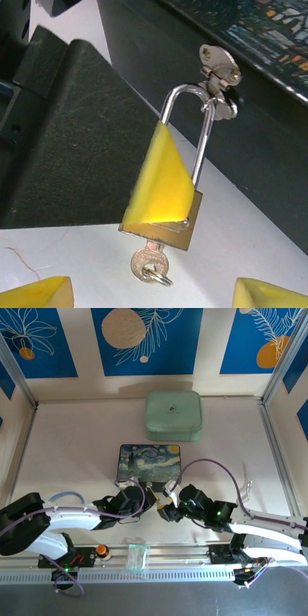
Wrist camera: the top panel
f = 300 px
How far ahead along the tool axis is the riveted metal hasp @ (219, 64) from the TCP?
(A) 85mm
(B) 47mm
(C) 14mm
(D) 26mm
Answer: B
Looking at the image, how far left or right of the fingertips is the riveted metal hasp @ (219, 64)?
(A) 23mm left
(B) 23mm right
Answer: B
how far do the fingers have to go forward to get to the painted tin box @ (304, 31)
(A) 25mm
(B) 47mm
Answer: B
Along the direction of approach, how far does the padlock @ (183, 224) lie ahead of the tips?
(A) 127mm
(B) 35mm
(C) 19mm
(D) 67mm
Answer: B
